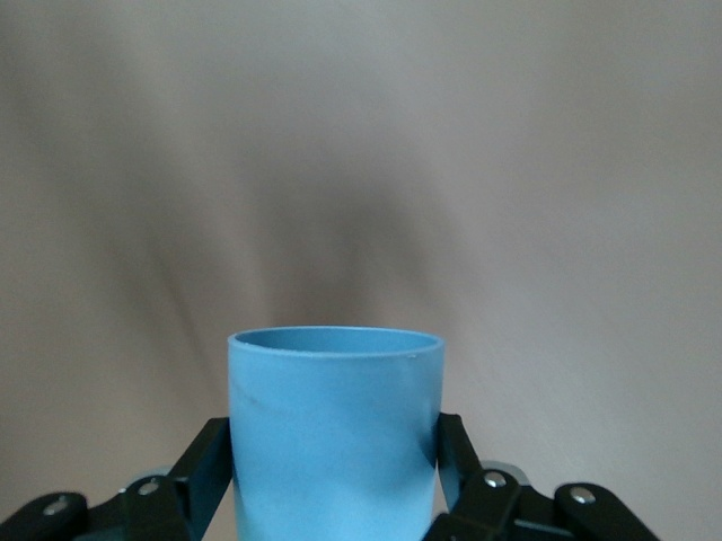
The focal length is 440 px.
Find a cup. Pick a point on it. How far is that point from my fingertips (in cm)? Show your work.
Where the fingertips would meet: pixel (335, 431), depth ~ 16.4 cm
Cup: pixel (334, 405), depth ~ 12.5 cm
Forward = object depth - fingertip depth = 12.5 - 16.4 = -3.9 cm
Right of the fingertips ~ 0.2 cm
Down from the fingertips ~ -2.2 cm
Distance = sqrt(forward**2 + right**2 + down**2) = sqrt((-3.9)**2 + 0.2**2 + (-2.2)**2) = 4.5 cm
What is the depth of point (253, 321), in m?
0.330
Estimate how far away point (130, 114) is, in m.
0.348
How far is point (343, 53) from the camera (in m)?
0.319
